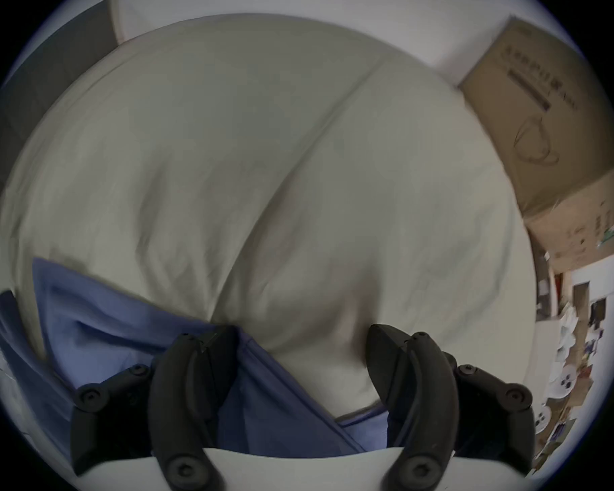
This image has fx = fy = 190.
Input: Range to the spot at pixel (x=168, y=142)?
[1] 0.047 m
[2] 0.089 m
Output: 2
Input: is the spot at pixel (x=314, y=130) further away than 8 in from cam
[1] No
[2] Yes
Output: 1
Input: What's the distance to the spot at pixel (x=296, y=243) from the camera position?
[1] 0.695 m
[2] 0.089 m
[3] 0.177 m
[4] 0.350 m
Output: 2
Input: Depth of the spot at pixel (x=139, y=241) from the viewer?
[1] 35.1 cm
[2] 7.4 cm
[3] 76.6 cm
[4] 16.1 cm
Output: 2
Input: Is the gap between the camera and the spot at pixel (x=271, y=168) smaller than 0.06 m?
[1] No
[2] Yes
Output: 1
